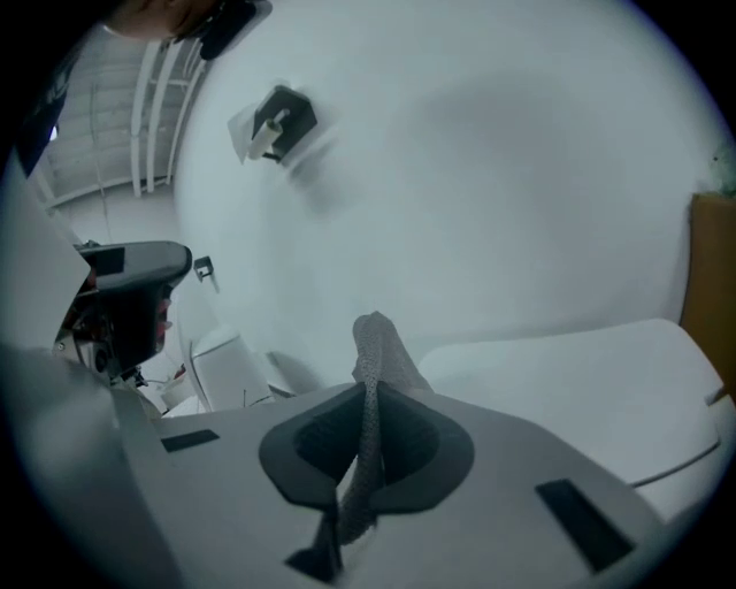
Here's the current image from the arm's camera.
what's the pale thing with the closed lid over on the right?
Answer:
it looks like a white toilet with its lid down.
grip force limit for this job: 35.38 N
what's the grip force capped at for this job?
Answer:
35.38 N
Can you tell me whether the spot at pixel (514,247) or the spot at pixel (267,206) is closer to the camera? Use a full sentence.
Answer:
Between the spot at pixel (514,247) and the spot at pixel (267,206), the one that comes first in depth is the spot at pixel (514,247).
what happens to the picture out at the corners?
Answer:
the corners go black because of the round fisheye view.
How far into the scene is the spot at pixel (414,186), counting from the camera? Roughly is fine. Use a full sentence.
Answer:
The distance from the camera to the spot at pixel (414,186) is 11 inches.
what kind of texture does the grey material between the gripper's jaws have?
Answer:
it has a fine, bumpy woven-looking texture.
